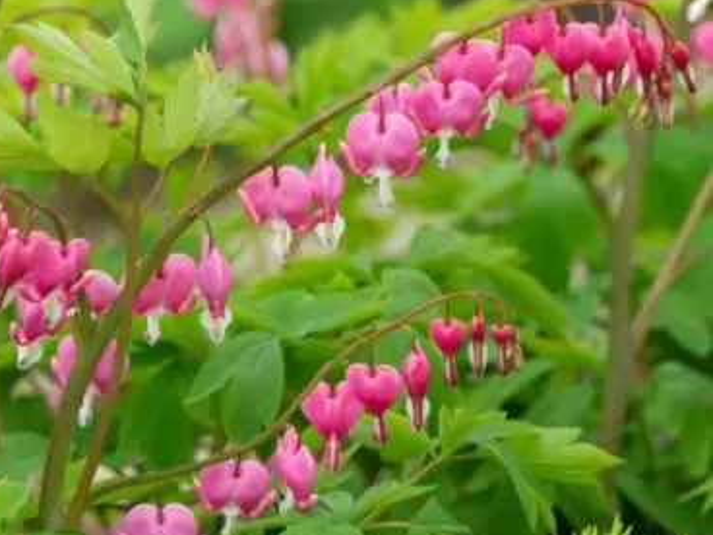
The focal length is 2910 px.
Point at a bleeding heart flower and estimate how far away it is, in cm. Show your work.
Pixel: (382, 150)
Edge pixels: (357, 115), (402, 177)
Size in the image = sqrt((402 - 357)^2 + (177 - 115)^2) = 77 px
Actual size: about 2.2 cm
Depth = focal length * actual size / size in the image = 2910 * 2.2 / 77 = 83.1 cm
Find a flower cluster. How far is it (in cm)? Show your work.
Pixel: (473, 111)
Edge pixels: (245, 204), (710, 33)
Size in the image = sqrt((710 - 245)^2 + (204 - 33)^2) = 495 px
Actual size: about 14.3 cm
Depth = focal length * actual size / size in the image = 2910 * 14.3 / 495 = 84.1 cm
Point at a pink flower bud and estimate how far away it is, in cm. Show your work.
Pixel: (328, 198)
Edge pixels: (322, 144), (330, 249)
Size in the image = sqrt((330 - 322)^2 + (249 - 144)^2) = 105 px
Actual size: about 3.0 cm
Depth = focal length * actual size / size in the image = 2910 * 3.0 / 105 = 83.1 cm
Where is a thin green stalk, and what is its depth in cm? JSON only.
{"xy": [225, 188], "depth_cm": 81.2}
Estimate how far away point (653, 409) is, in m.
1.005
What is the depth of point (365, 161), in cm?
83.7
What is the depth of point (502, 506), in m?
0.929
